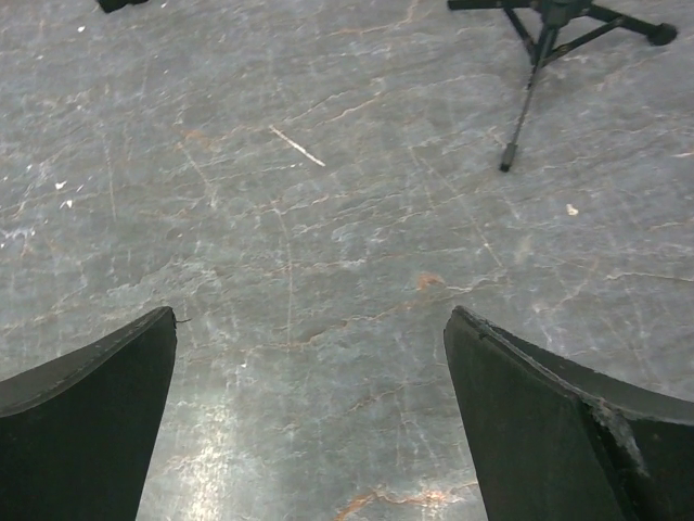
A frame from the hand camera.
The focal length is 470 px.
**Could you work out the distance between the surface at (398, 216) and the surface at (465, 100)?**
Close to 126 mm.

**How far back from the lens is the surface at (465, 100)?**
The camera is 417 mm from the surface at (465, 100).

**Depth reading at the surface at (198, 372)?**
Somewhere near 351 mm.

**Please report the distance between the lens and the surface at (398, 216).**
About 383 mm from the camera.

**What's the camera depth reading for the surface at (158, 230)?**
Close to 399 mm.

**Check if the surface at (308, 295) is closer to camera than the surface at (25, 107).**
yes

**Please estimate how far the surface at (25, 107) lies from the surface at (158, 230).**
About 231 mm.

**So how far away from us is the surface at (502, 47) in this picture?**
It's roughly 435 mm from the lens.

